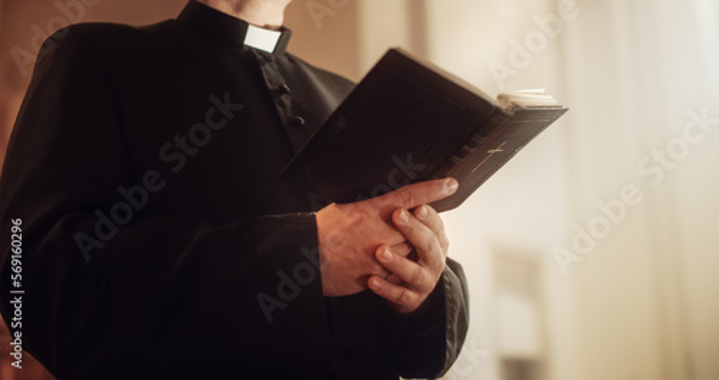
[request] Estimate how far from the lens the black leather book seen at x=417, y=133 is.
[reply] 868 mm
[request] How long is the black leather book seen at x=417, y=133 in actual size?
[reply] 250 mm
